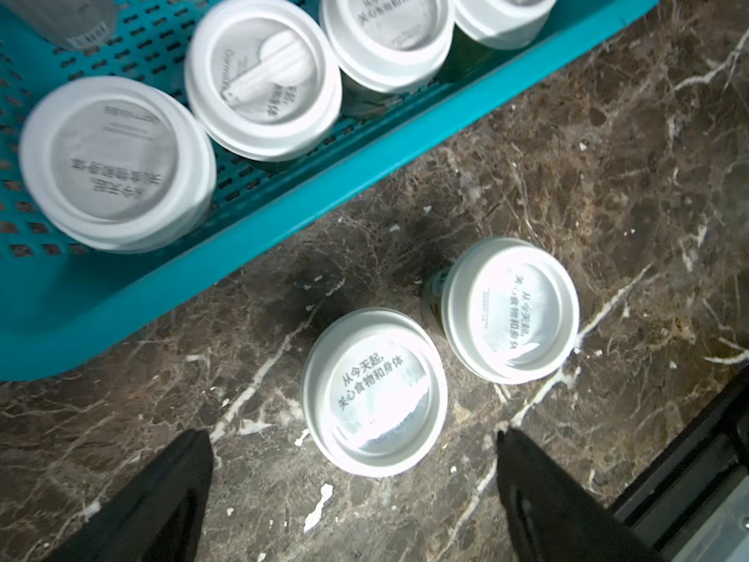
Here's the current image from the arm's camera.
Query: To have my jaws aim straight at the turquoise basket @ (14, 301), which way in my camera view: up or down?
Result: Shift up, then it points at the turquoise basket.
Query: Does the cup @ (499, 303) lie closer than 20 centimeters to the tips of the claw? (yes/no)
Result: yes
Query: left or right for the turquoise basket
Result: Pretty sure it's left.
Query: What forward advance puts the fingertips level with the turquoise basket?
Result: The turquoise basket is 3.8 centimeters ahead.
